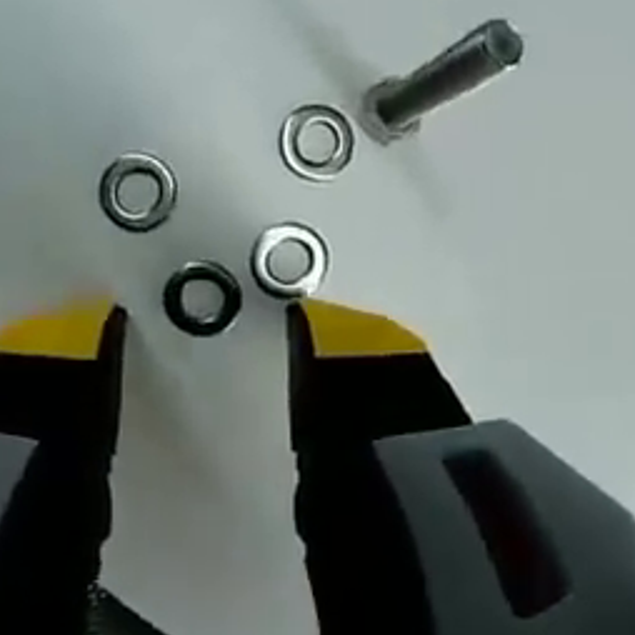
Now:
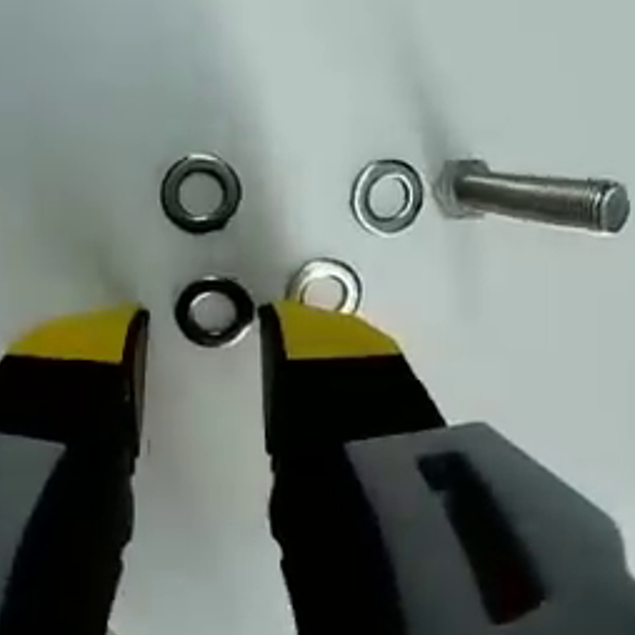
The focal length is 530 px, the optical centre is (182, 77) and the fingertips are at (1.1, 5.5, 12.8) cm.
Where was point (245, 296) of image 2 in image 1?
[228, 280]
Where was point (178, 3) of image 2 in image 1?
[69, 31]
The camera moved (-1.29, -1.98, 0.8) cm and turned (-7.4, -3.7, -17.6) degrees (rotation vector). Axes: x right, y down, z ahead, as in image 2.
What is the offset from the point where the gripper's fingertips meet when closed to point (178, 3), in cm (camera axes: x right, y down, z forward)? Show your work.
In image 1: (69, 31)
Lens distortion: small
With the camera's turn undone = (69, 31) rotated by (7.4, 3.7, 17.6) degrees = (132, -65)
Parallax in y = -65 − 3 = -68 px
Pixels from centre = -65 − 77 = -142 px
Depth = (focal length × move down − pixels from centre × move ahead) / parallax = (530 × (-1.98) − (-142) × 0.8) / (-68) = (-1049.4 − (-113.6)) / (-68) = -935.8 / (-68) = 13.8 cm
Right of the camera = (x − centre x) × depth / focal length = (178 − 182) × 13.8 / 530 = -0.1 cm
Down from the camera = (y − centre y) × depth / focal length = (3 − 77) × 13.8 / 530 = -1.9 cm
From the fingertips = (right, down, depth) − fingertips = (-0.1, -1.9, 13.8) − (1.1, 5.5, 12.8) = (-1.2, -7.4, 1.0) cm
Between the fingers? no
